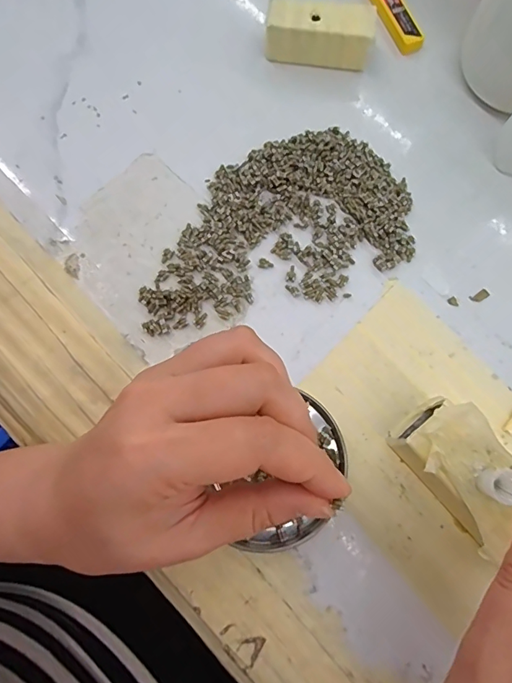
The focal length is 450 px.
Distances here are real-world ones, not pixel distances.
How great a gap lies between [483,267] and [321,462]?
172 mm

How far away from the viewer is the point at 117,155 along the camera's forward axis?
281 mm

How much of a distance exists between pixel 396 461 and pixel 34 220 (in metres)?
0.244

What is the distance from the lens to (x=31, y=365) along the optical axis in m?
0.242

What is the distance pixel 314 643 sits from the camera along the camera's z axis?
0.215 m

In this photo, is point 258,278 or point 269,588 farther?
point 258,278

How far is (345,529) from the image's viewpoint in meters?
0.226

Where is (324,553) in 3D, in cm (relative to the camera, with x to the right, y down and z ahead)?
(3.4, 10.6, 22.5)

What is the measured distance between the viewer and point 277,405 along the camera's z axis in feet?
0.532

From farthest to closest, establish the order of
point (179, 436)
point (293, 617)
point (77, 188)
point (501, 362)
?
1. point (77, 188)
2. point (501, 362)
3. point (293, 617)
4. point (179, 436)

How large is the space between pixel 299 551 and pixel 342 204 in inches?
7.58

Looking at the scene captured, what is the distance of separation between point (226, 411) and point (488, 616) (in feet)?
0.377

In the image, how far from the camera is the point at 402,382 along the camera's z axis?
0.244 meters

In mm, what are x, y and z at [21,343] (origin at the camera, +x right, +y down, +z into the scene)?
(-121, 1, 245)

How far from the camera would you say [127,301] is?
0.257m

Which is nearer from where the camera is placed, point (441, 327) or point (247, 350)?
point (247, 350)

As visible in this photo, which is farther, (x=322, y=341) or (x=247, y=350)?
(x=322, y=341)

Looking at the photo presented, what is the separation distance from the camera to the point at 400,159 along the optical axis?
27.8 centimetres

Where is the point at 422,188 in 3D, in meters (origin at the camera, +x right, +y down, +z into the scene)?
(0.102, -0.093, 0.272)

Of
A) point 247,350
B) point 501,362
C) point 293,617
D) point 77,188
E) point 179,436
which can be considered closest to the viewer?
point 179,436

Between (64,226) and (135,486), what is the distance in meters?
0.182

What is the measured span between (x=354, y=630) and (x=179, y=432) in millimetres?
146

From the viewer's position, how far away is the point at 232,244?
262 millimetres
